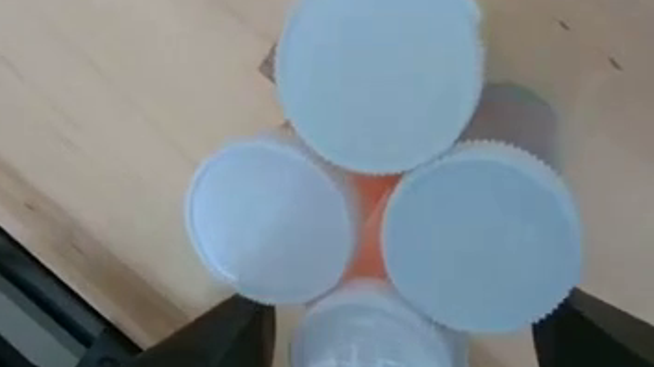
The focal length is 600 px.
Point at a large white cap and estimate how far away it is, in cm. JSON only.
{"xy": [271, 199], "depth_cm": 8.9}
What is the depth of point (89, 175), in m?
0.19
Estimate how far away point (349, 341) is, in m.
0.10
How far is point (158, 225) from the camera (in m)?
0.19
